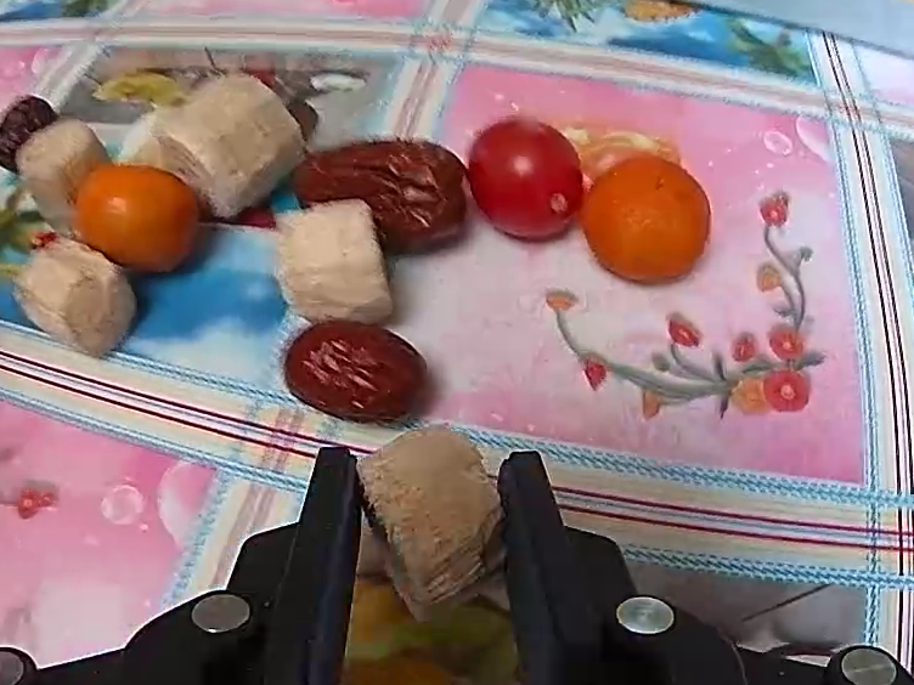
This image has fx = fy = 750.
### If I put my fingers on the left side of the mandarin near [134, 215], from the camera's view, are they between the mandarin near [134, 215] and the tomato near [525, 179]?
no

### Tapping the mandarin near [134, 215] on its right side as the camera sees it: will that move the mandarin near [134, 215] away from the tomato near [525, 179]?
yes

